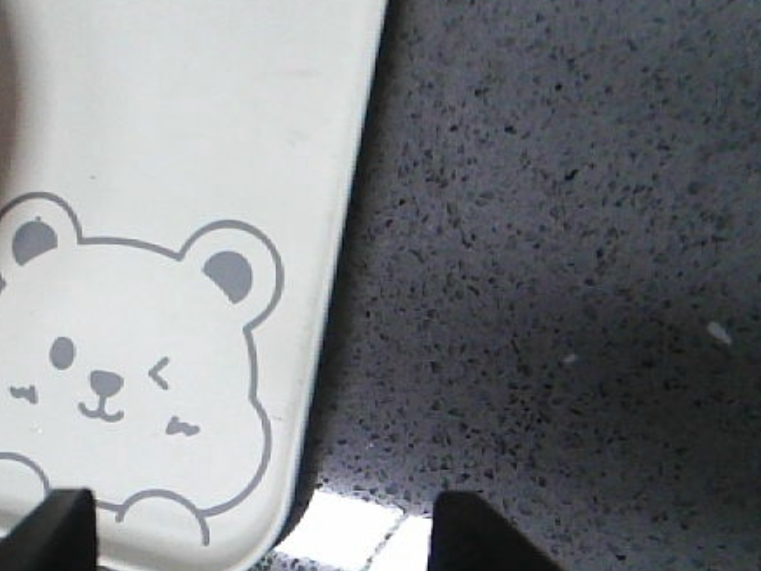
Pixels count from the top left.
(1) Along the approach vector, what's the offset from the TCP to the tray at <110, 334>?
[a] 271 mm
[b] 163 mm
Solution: [b]
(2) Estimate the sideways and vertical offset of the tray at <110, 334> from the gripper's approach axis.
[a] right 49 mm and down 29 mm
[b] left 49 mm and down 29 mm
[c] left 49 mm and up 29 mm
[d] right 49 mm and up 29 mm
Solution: [b]
